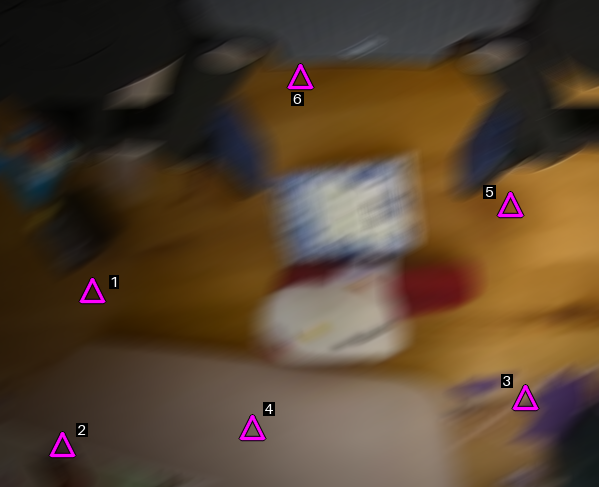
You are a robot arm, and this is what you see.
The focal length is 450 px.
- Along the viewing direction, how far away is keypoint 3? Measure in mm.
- 254 mm
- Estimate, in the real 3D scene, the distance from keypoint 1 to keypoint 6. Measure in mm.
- 209 mm
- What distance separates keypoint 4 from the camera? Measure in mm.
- 209 mm
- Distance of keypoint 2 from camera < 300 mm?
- Yes
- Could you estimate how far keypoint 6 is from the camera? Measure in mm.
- 215 mm
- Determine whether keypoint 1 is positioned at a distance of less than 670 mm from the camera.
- Yes
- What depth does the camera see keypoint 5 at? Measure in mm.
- 214 mm
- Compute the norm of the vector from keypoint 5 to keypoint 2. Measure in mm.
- 264 mm
